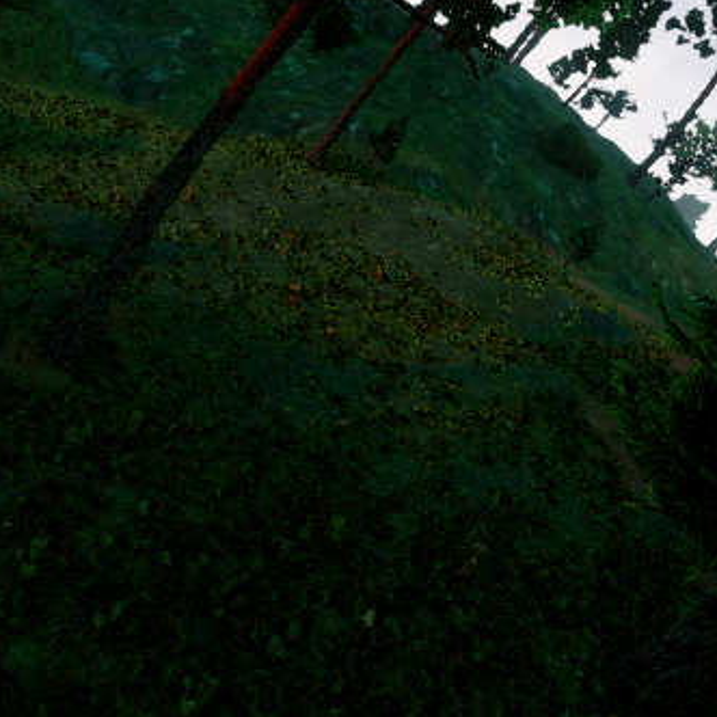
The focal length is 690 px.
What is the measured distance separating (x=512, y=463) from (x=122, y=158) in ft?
75.0

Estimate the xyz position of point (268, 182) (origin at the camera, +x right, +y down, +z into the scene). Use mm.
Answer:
(-4220, -8304, 31439)

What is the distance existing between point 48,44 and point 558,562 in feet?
119

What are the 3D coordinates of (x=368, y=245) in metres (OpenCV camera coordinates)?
(0.38, -4.81, 28.43)

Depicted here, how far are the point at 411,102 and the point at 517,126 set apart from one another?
33.8ft

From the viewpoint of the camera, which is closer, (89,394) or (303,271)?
(89,394)

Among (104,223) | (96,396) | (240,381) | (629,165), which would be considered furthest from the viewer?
(629,165)

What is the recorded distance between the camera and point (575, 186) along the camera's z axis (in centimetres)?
5380

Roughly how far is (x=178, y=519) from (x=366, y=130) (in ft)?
112

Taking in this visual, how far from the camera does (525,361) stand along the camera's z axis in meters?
23.2

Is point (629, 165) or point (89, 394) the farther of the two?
point (629, 165)

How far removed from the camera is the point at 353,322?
20.6m

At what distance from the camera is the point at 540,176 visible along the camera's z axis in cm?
5135

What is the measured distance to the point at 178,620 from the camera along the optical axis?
30.9 ft

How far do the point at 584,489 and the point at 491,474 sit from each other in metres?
2.25

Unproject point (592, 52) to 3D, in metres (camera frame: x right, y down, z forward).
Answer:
(23.46, -30.74, 66.55)

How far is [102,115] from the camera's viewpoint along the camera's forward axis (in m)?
34.3

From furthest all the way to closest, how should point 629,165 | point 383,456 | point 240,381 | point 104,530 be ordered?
1. point 629,165
2. point 240,381
3. point 383,456
4. point 104,530

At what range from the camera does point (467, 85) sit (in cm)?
5465

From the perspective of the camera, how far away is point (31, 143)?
30.9m

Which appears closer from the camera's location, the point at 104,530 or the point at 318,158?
the point at 104,530

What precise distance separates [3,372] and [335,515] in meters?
7.18

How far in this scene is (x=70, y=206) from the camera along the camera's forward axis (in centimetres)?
2201
